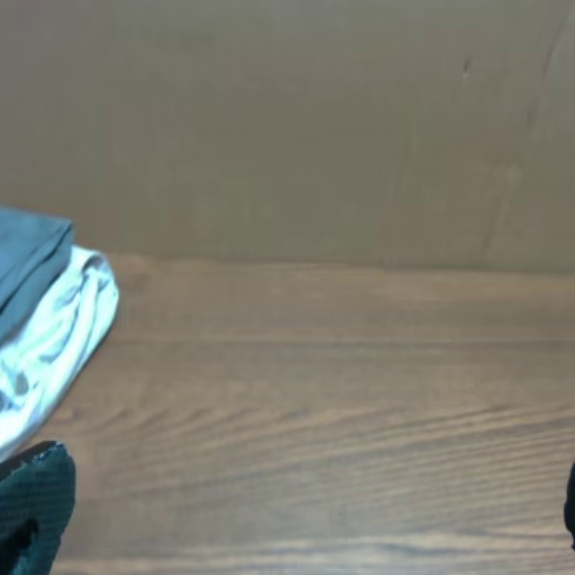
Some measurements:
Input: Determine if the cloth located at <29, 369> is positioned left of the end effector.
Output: yes
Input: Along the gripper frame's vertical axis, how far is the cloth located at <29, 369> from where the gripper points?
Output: 6.0 in down
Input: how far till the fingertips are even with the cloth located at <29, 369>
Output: approx. 9.8 in
